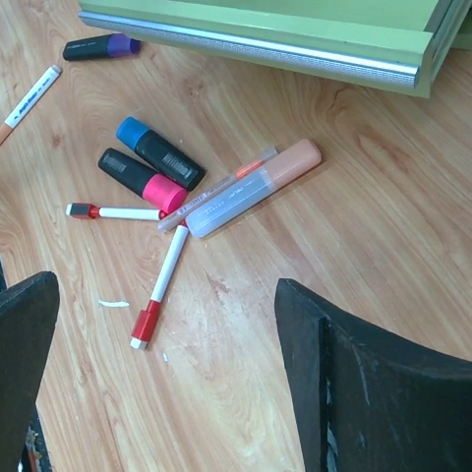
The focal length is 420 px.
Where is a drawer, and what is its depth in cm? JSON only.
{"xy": [372, 43], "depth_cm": 19.6}
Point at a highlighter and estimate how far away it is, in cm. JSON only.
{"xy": [282, 169], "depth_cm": 32.3}
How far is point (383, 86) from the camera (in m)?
0.218
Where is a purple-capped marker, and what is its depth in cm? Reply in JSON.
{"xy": [106, 46], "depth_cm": 46.1}
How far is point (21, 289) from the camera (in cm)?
12.5
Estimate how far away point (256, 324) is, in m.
0.314
